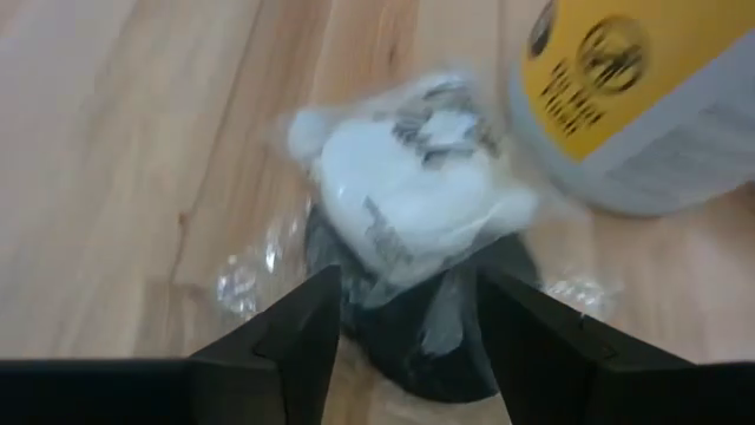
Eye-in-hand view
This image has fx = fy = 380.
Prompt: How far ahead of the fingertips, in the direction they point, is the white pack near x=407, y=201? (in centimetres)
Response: 1.8 centimetres in the pointing direction.

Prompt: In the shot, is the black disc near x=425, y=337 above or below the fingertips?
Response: The black disc near x=425, y=337 appears below the fingertips in the shot.

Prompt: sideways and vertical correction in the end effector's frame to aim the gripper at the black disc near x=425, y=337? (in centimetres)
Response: Shift 0.5 centimetres right and 2.4 centimetres down.

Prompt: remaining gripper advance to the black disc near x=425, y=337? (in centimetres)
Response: Still 0.7 centimetres.

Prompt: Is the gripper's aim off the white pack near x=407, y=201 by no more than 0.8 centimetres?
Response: no

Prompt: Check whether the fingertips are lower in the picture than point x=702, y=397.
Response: No.

